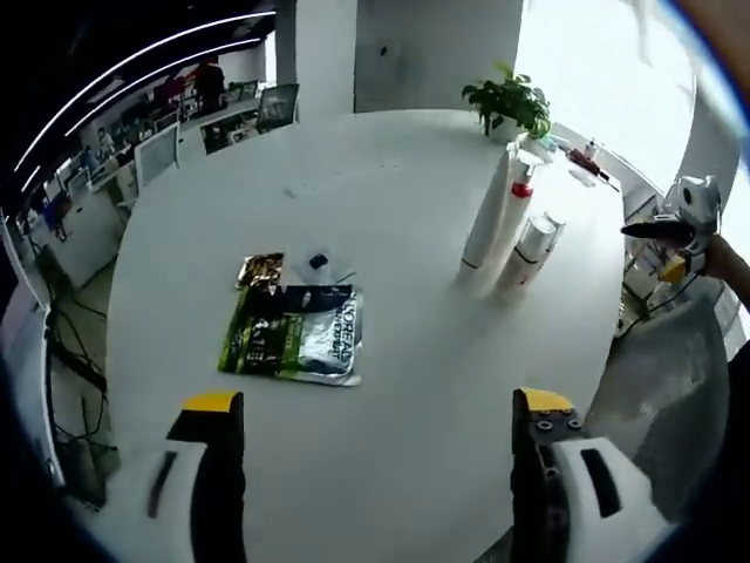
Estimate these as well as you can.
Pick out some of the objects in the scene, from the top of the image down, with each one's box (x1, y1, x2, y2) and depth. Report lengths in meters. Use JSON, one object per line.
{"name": "green potted plant", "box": [462, 62, 551, 143], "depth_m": 0.657}
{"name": "gray chair", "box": [255, 84, 299, 134], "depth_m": 1.557}
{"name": "white bottle", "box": [462, 143, 517, 270], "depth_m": 0.236}
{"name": "white bottle", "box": [492, 150, 541, 265], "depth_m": 0.238}
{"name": "white bottle", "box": [497, 215, 561, 294], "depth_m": 0.205}
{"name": "small brown foil packet", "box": [236, 253, 284, 293], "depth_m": 0.307}
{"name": "green foil packet", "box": [218, 285, 362, 386], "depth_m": 0.250}

